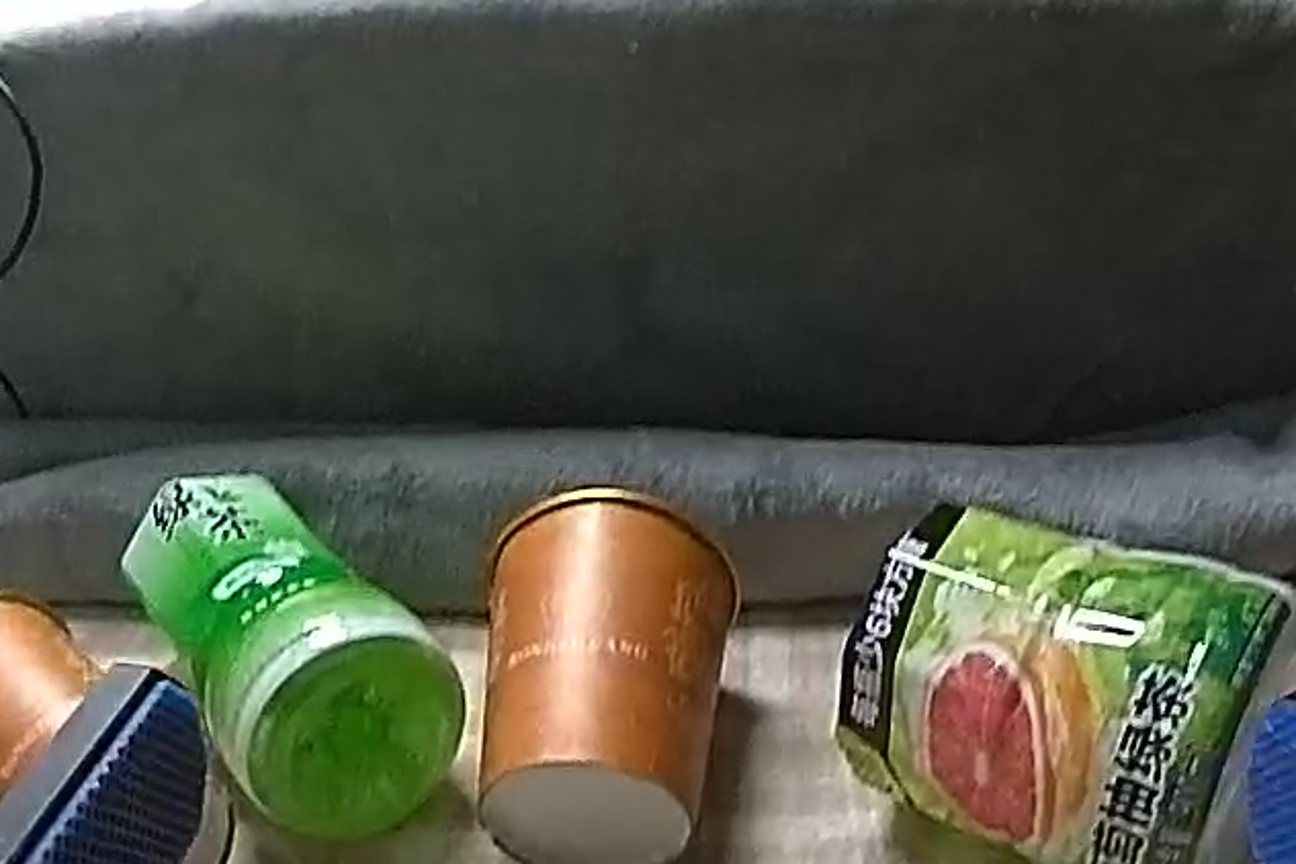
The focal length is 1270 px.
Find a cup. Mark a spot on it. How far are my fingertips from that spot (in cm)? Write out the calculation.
Where the fingertips would meet: pixel (725, 678), depth: about 12.9 cm
Cup: pixel (609, 592), depth: about 30.8 cm
Ahead = object depth - fingertip depth = 30.8 - 12.9 = 17.9 cm
Right of the fingertips: about -2.7 cm
Down from the fingertips: about 2.8 cm
Distance = sqrt(ahead^2 + right^2 + down^2) = sqrt(17.9^2 + (-2.7)^2 + 2.8^2) = 18.3 cm
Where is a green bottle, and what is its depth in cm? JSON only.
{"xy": [336, 713], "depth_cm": 29.1}
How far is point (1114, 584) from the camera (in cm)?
26.9
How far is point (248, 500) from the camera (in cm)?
36.1
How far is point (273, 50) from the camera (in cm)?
37.1
